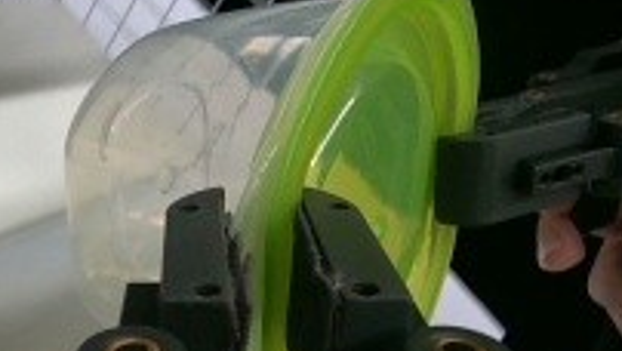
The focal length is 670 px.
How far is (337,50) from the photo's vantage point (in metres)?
0.12

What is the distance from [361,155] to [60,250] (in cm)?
20.6

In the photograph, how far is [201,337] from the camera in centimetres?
7.7

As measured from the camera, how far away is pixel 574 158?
18.2 cm

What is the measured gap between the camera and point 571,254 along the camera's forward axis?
0.734 feet

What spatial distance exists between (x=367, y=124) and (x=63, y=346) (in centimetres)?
19.1

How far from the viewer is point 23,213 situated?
0.30 m

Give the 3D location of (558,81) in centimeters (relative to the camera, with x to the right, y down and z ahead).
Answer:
(7.6, -2.9, 23.0)

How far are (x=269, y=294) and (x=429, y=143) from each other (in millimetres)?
94

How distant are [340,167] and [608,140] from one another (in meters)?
0.07

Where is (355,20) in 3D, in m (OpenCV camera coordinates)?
(0.007, -0.027, 0.122)

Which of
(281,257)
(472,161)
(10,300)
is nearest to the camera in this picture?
(281,257)

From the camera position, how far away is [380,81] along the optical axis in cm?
16.8

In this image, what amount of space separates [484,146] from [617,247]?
0.296ft

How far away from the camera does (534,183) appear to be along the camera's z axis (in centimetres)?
18.0

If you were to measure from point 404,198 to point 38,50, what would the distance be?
292 mm

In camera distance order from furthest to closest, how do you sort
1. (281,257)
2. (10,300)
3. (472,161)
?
(10,300) → (472,161) → (281,257)

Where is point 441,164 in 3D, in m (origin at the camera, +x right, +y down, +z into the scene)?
(0.033, -0.002, 0.182)

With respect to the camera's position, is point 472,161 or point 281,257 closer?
point 281,257

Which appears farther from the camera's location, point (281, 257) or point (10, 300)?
point (10, 300)

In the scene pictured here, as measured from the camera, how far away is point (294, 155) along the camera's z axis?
0.11m

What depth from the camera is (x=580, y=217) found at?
0.738 feet
